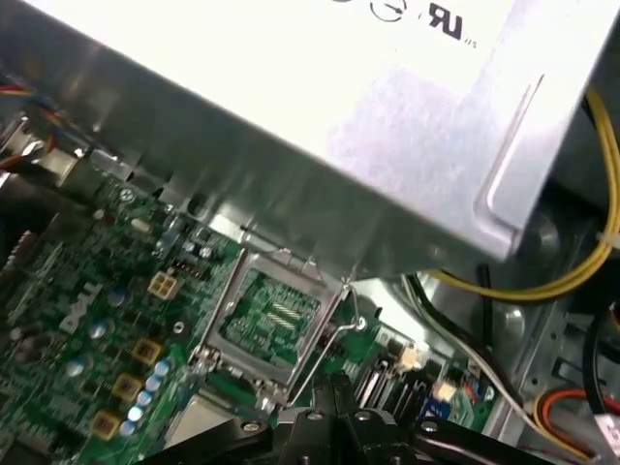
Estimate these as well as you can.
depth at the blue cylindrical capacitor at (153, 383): 7 inches
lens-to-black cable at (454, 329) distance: 8 inches
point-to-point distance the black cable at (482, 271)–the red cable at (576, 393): 3 inches
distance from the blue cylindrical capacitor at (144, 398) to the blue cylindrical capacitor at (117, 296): 2 inches
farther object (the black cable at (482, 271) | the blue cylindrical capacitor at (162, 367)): The black cable
